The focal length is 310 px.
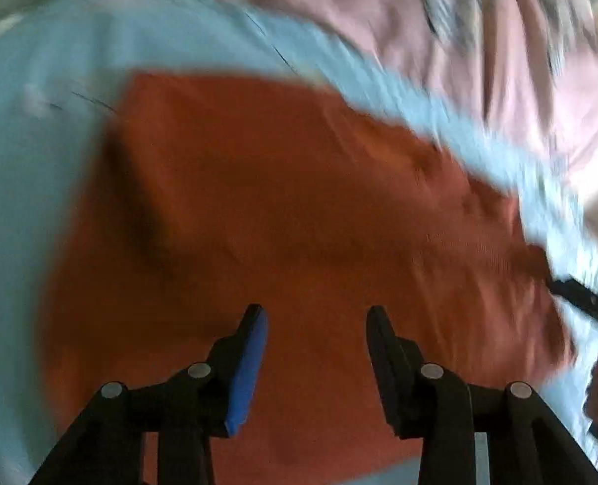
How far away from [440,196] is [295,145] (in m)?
0.177

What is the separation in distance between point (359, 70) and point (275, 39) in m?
0.115

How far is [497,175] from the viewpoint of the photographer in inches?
16.56

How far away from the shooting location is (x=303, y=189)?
0.685 feet

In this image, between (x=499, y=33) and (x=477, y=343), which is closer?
(x=477, y=343)

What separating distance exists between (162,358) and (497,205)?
15.35 inches

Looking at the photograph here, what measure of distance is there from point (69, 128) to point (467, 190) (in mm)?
405

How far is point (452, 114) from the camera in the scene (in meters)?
0.417

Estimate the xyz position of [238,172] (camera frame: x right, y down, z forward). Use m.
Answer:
(-0.040, -0.045, 0.193)

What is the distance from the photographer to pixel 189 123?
0.627ft

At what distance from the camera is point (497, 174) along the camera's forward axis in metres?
0.423

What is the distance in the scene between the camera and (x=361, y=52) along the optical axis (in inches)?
13.91

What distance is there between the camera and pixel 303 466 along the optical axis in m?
0.124

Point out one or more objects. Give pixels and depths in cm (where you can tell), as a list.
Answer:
- rust-orange garment (273, 222): 18.7 cm
- light blue floral sheet (2, 198)

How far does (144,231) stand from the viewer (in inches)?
6.03

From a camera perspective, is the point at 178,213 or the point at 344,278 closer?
the point at 178,213

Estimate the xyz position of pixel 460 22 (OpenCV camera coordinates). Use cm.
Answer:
(22.1, -30.8, 29.9)

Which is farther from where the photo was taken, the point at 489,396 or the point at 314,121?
the point at 314,121
